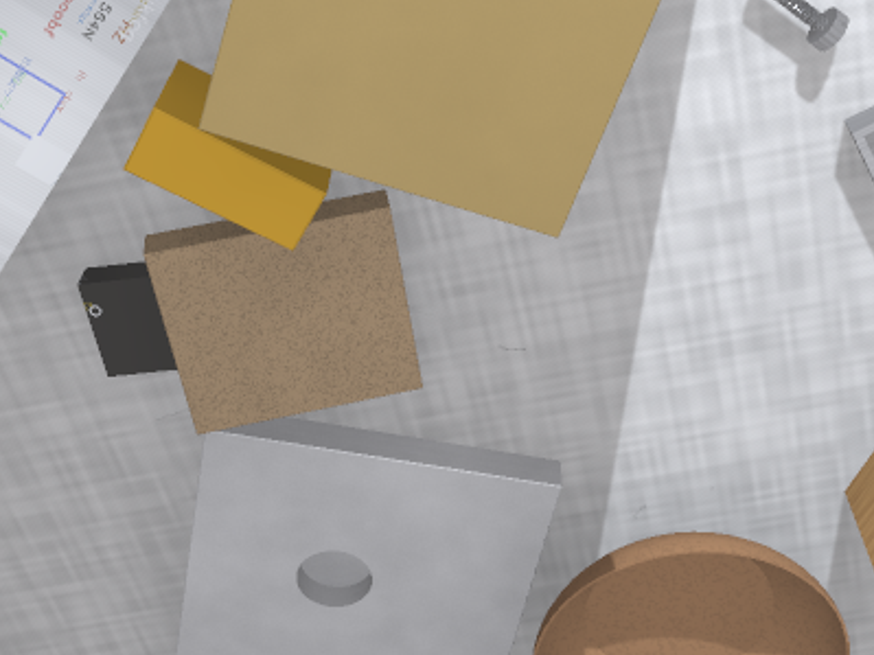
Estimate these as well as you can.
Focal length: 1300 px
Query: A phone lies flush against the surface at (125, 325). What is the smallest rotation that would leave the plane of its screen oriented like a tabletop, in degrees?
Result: ~0 degrees.
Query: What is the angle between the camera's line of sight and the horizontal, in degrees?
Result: ~57 degrees.
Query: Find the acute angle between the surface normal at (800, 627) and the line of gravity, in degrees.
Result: ~43 degrees.
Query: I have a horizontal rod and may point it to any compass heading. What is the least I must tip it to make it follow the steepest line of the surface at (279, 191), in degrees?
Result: ~0 degrees.
